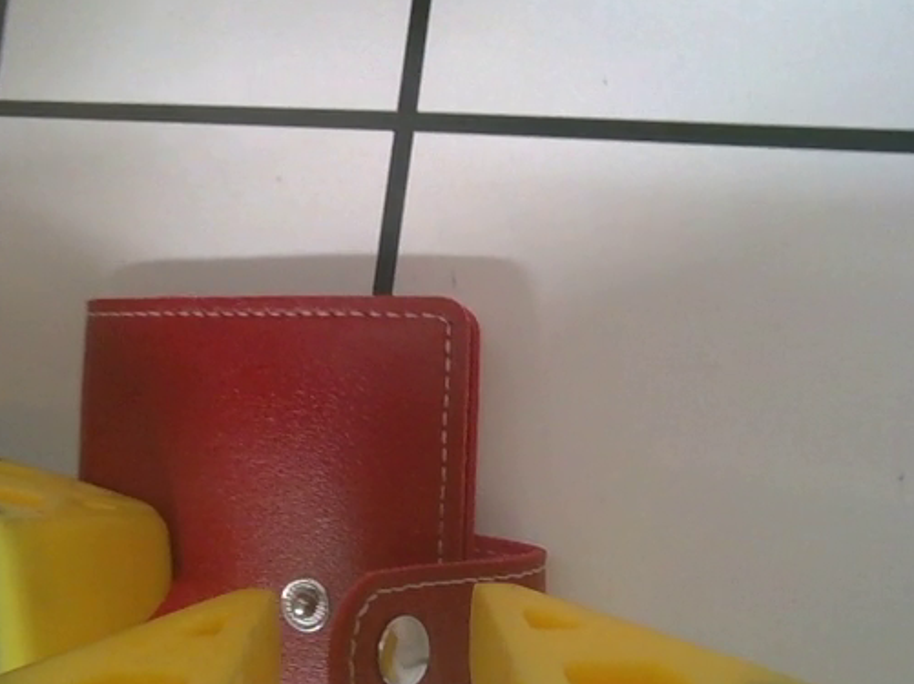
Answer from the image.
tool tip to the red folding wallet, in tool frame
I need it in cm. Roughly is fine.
left 1, then up 1, then forward 4
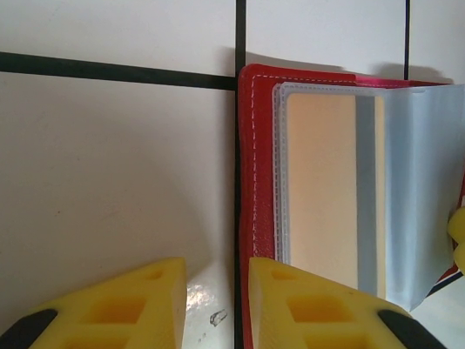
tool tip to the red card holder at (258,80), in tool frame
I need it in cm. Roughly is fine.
right 1, then up 4, then forward 3
